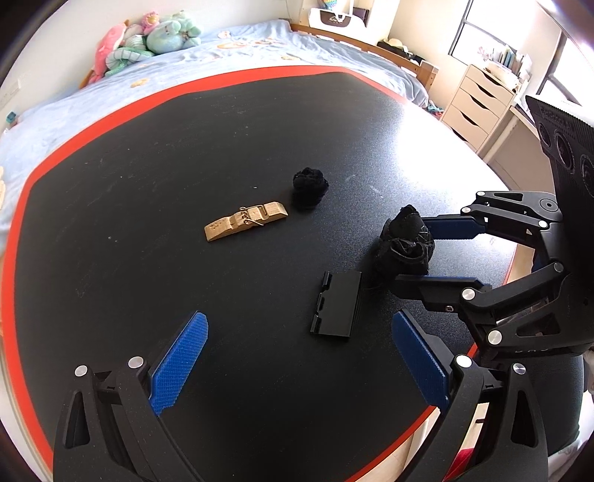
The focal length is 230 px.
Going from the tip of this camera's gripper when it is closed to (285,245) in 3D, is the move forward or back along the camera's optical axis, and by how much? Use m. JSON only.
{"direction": "forward", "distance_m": 0.024}

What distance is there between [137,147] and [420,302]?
31.1 centimetres

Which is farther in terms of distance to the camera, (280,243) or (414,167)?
(414,167)

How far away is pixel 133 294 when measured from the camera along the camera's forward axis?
0.120 meters

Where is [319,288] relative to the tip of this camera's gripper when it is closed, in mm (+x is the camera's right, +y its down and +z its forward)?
(13, -11, 12)

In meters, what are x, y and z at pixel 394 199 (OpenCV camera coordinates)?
(0.086, -0.047, 0.193)

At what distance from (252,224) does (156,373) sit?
113 millimetres

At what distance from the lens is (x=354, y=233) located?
0.551 feet

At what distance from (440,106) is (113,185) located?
2.309 metres

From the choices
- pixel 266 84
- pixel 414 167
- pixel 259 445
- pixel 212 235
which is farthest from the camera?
pixel 266 84

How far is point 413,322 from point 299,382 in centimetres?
7.0

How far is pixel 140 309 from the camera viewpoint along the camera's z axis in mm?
117

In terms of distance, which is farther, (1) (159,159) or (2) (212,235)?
(1) (159,159)

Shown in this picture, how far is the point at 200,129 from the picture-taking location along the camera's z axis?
0.208 metres

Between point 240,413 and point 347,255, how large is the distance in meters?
0.123

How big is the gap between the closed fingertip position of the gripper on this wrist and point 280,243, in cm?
4.9

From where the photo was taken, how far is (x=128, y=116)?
220mm

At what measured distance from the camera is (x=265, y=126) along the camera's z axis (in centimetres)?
22.2

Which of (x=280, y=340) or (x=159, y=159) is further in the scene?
(x=159, y=159)

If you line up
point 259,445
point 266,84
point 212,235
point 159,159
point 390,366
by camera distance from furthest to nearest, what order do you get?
point 266,84, point 159,159, point 212,235, point 390,366, point 259,445

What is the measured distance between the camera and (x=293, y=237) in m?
0.158

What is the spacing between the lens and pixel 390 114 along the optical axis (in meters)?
0.293

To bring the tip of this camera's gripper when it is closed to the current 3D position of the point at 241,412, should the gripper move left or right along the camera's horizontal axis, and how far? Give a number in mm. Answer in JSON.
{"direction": "left", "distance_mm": 32}

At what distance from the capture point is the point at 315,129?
230 mm

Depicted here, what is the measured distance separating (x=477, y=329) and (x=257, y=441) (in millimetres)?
128

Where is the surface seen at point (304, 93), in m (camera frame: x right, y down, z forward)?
(0.008, -0.234, 0.282)

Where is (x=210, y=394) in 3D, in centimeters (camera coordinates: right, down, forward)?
(-5.0, 8.0, 10.2)
